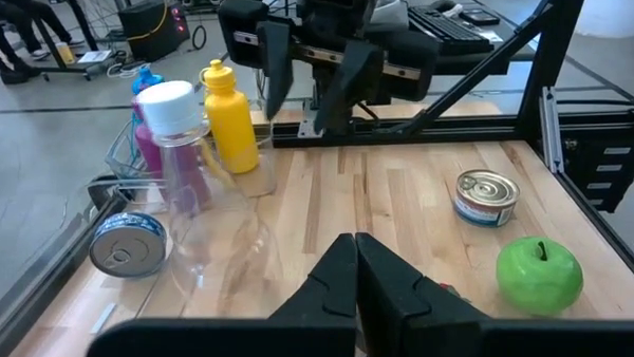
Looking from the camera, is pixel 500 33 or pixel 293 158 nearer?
pixel 293 158

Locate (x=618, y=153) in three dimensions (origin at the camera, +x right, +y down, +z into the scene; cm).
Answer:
(58.6, -4.8, 64.6)

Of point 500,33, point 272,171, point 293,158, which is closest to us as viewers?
point 272,171

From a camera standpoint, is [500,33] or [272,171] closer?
[272,171]

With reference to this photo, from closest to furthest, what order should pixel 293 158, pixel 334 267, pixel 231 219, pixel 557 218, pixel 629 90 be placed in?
pixel 334 267
pixel 231 219
pixel 557 218
pixel 293 158
pixel 629 90

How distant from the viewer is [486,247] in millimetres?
449

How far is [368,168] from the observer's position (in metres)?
0.620

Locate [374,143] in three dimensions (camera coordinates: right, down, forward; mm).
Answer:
(115, -70, 680)

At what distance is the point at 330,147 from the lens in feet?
2.259

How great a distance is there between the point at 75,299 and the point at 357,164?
1.533 ft

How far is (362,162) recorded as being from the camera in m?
0.637

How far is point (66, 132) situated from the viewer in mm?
2838

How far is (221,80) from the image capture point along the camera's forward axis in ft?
1.785

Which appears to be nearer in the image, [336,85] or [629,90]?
[336,85]

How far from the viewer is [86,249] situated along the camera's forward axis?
0.499m

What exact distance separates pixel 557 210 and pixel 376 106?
1.416 feet

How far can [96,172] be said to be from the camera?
7.592 ft

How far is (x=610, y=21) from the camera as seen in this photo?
3.537 meters

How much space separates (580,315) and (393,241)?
222mm

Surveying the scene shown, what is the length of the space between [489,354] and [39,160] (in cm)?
321.9

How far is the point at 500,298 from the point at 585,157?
1.492 feet

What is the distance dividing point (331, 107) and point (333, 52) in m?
0.066

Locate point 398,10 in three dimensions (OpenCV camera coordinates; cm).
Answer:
(21.2, -43.5, 88.3)
